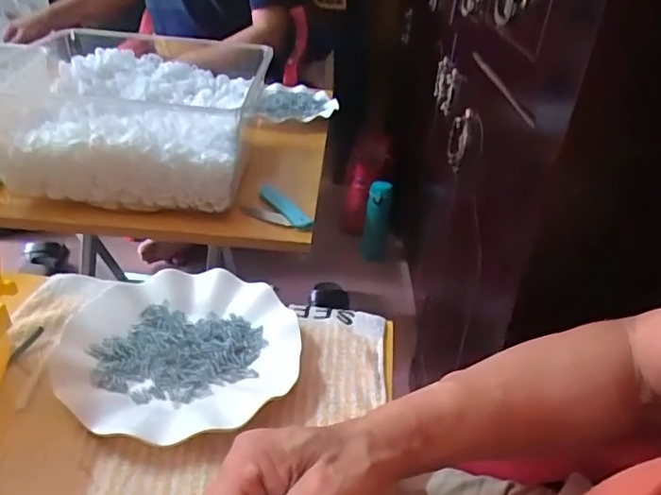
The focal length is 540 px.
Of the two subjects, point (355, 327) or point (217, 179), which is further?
point (217, 179)

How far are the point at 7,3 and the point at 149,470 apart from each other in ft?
6.531

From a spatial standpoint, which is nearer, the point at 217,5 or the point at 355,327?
the point at 355,327

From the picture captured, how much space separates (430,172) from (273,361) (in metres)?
1.015

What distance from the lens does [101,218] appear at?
2.051 feet

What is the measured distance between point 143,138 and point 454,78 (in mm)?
682

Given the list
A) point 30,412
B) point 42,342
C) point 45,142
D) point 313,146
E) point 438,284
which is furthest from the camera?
point 438,284

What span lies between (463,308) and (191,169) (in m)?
0.793

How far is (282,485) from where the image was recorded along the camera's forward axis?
0.279 m

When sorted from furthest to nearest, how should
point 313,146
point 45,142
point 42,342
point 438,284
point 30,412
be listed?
point 438,284 → point 313,146 → point 45,142 → point 42,342 → point 30,412

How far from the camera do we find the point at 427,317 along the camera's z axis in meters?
1.215

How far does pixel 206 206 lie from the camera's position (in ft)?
2.079

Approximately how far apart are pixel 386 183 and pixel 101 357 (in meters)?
1.075

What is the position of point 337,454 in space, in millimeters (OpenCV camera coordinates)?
(4, 108, 284)

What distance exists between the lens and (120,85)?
0.756m

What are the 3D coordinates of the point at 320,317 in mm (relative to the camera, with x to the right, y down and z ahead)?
(-9, 65, 500)

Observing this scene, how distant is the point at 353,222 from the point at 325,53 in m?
0.686

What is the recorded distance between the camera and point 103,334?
1.448 ft

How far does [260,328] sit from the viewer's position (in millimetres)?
464

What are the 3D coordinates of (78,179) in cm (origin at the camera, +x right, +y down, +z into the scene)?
(-27.9, -7.5, 60.4)

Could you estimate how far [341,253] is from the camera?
1580mm

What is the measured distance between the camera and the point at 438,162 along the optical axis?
133.1 cm

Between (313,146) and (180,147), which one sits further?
(313,146)
